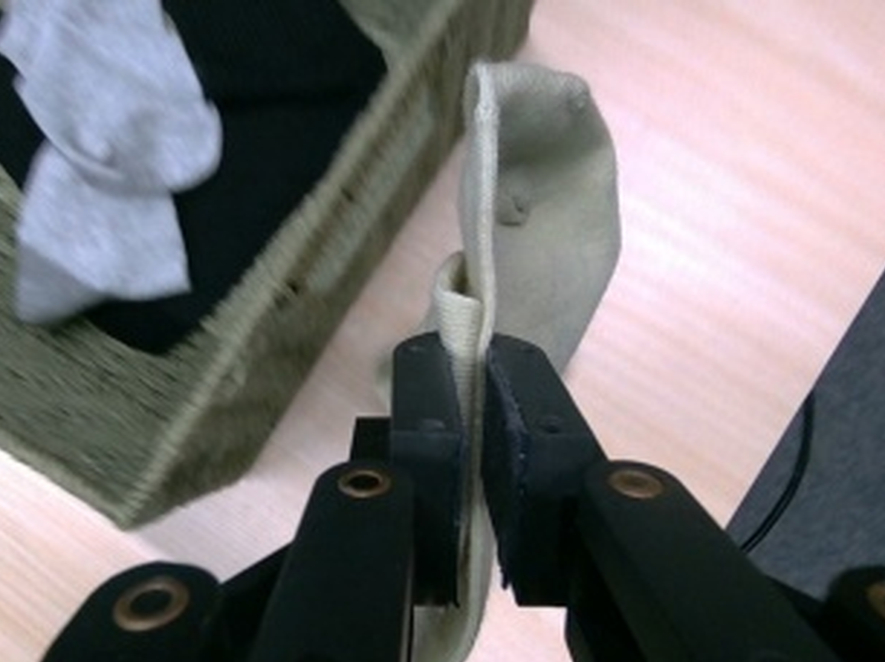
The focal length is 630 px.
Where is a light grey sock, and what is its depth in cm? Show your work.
Position in the image: (108, 85)
Endpoints: (35, 161), (216, 145)
Apparent size = √((216 − 35)² + (161 − 145)²) = 182 px
Actual size ≈ 8.0 cm
Depth = focal length × actual size / apparent size = 630 × 8.0 / 182 = 27.7 cm
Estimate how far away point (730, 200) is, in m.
0.29
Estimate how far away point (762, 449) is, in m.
0.29
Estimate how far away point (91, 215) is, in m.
0.28
